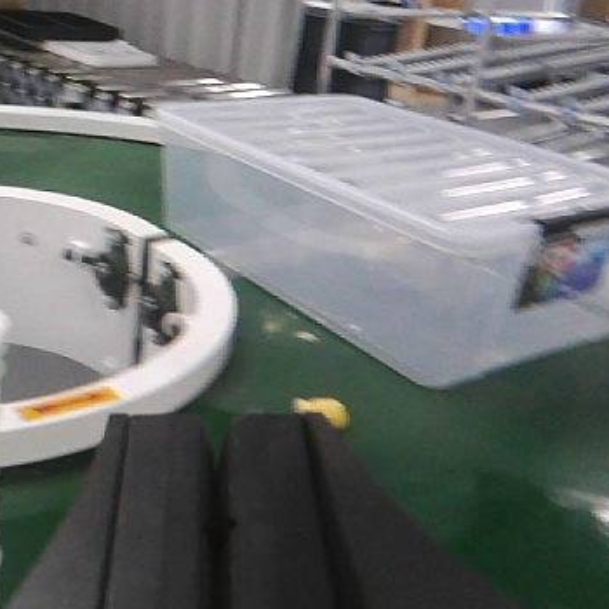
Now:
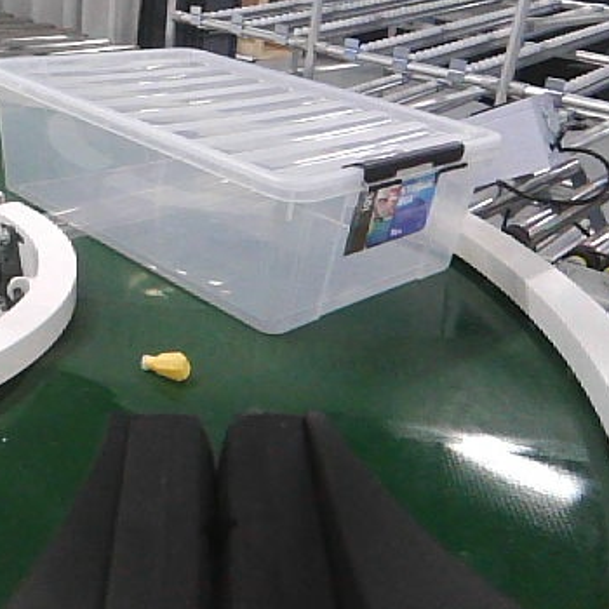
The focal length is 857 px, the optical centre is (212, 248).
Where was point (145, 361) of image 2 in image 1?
[299, 405]
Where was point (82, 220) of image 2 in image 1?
[239, 261]
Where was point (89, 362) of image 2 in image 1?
[244, 403]
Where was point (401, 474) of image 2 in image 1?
[570, 548]
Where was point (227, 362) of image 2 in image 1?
[382, 414]
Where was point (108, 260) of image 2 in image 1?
[263, 301]
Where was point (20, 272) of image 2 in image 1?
[175, 308]
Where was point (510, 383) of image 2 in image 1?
out of view
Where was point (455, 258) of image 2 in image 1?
out of view
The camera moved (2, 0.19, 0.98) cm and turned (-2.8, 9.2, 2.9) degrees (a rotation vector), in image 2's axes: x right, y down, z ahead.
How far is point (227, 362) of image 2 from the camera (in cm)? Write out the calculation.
Same point in image 1: (382, 414)
Lens distortion: small
Without the rotation = (382, 414) rotated by (2.8, -9.2, -2.9) degrees = (248, 363)
Shift in x = 248 - 227 = 21 px
Pixels from centre = 248 - 212 = 36 px
Depth = (focal length × move right - pixels from centre × move ahead) / shift = (857 × 2 - 36 × 0.98) / 21 = (1714 - 35.28) / 21 = 1678.72 / 21 = 79.9 cm
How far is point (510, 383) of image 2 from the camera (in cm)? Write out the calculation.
Same point in image 1: out of view, so can't triangulate
Depth by eye ≈ 81.6 cm
